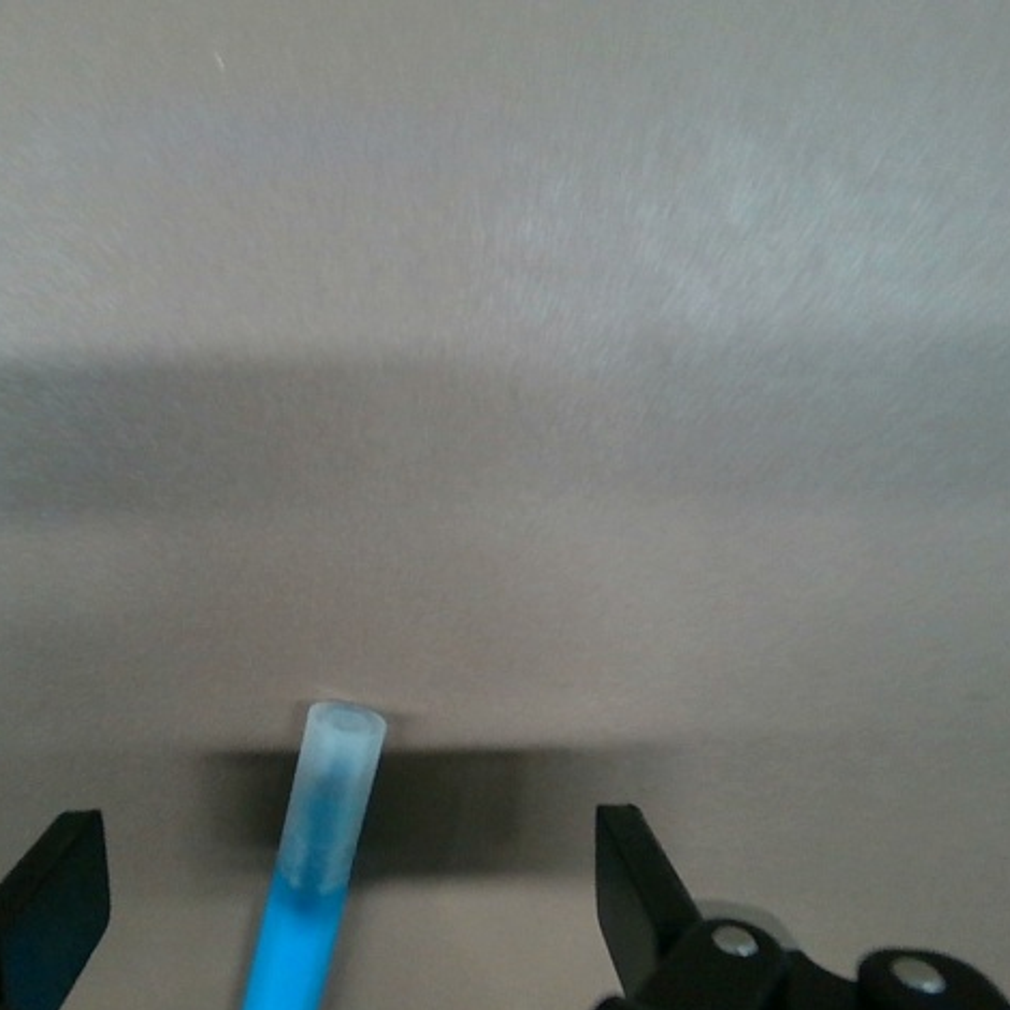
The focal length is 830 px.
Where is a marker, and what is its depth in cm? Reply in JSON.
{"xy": [314, 860], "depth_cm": 16.5}
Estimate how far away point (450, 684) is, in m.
0.167
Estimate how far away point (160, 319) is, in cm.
15.3
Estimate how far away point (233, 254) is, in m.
0.151
